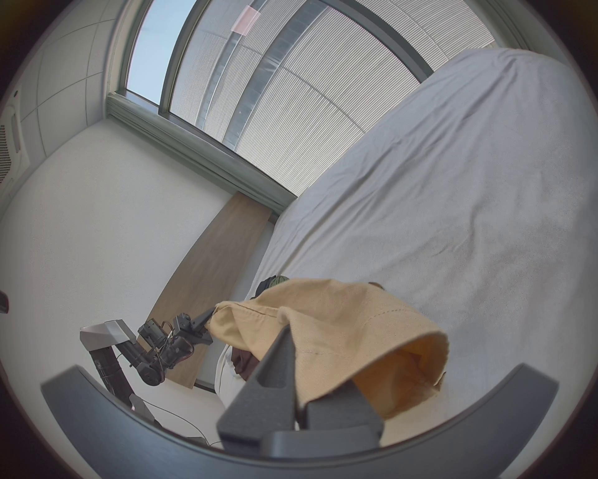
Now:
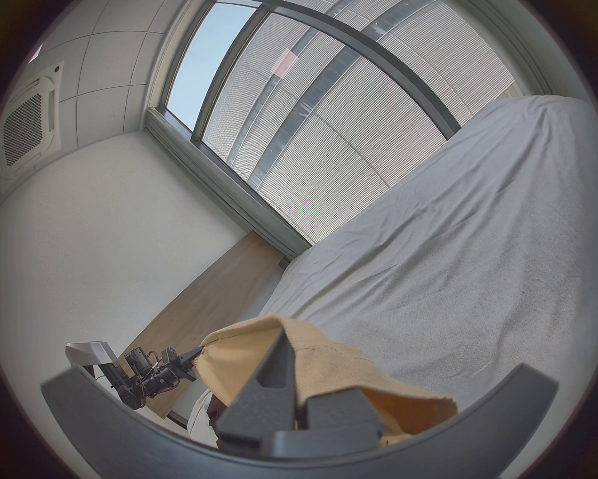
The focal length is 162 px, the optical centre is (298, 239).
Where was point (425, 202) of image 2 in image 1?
[399, 136]
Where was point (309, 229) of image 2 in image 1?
[292, 181]
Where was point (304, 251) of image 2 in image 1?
[291, 203]
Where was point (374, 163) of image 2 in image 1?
[350, 112]
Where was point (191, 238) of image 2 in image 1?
[178, 209]
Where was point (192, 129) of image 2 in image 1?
[157, 103]
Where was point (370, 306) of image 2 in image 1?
[360, 223]
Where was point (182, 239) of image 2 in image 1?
[171, 213]
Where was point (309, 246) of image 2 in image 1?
[295, 197]
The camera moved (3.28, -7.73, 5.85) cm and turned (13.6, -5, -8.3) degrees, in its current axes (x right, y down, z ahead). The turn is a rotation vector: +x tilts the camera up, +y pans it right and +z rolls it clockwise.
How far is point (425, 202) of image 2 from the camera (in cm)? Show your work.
Same point in image 1: (399, 136)
Lens distortion: too large to triangulate
Estimated depth ≈ 46.4 cm
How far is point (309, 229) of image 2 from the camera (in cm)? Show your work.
Same point in image 1: (292, 181)
Lens distortion: small
Without the rotation = (292, 181) rotated by (-13.6, 5, 8.3) degrees = (311, 222)
Shift in y = 222 - 229 = -7 px, too small to triangulate
Estimated depth ≈ 143.7 cm
